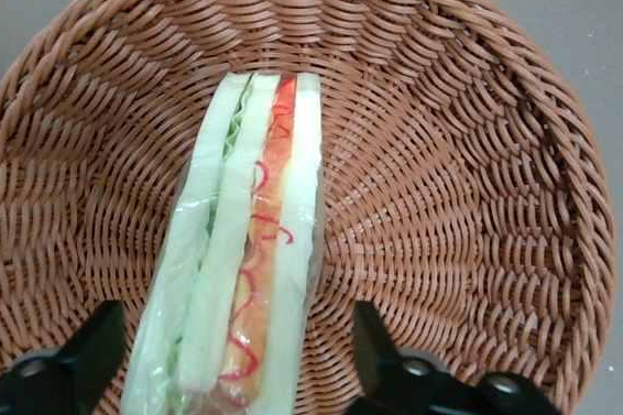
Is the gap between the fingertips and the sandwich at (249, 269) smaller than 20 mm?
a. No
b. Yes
a
